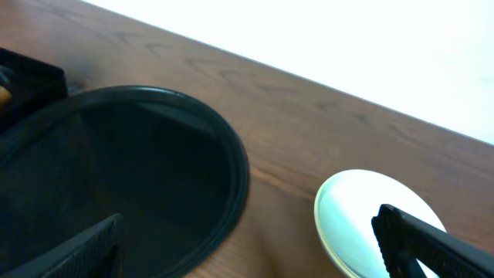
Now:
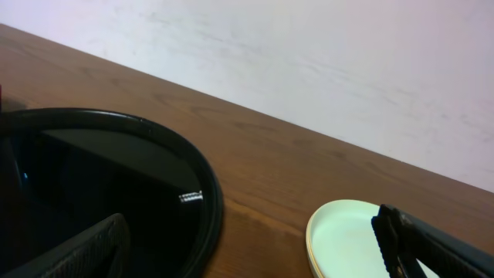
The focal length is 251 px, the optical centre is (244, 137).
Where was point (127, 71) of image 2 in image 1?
[159, 33]
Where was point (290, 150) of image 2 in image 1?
[313, 114]
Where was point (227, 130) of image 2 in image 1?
[254, 96]
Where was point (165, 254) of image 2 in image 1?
[205, 213]
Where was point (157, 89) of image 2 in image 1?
[188, 53]
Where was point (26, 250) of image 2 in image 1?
[112, 209]
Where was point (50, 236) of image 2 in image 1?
[125, 199]
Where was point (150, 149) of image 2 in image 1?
[187, 121]
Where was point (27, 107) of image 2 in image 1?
[86, 87]
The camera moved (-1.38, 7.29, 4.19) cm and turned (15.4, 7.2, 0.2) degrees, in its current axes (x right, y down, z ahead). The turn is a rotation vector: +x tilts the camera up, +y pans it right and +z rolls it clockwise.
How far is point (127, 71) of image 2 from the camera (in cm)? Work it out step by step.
In image 1: (159, 33)
Lens distortion: small
Without the rotation = (159, 33) rotated by (-15.4, -7.2, -0.2) degrees = (129, 103)
Shift in y = 103 - 71 = 32 px
Pixels from centre = 103 - 137 = -34 px
Depth = (focal length * move down - pixels from centre * move ahead) / shift = (251 * 7.29 - (-34) * 4.19) / 32 = (1829.79 - (-142.46)) / 32 = 1972.25 / 32 = 61.6 cm
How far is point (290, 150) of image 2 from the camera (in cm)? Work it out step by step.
In image 1: (313, 114)
Lens distortion: small
Without the rotation = (313, 114) rotated by (-15.4, -7.2, -0.2) degrees = (280, 182)
Shift in y = 182 - 150 = 32 px
Pixels from centre = 182 - 137 = 45 px
Depth = (focal length * move down - pixels from centre * move ahead) / shift = (251 * 7.29 - 45 * 4.19) / 32 = (1829.79 - 188.55) / 32 = 1641.24 / 32 = 51.3 cm
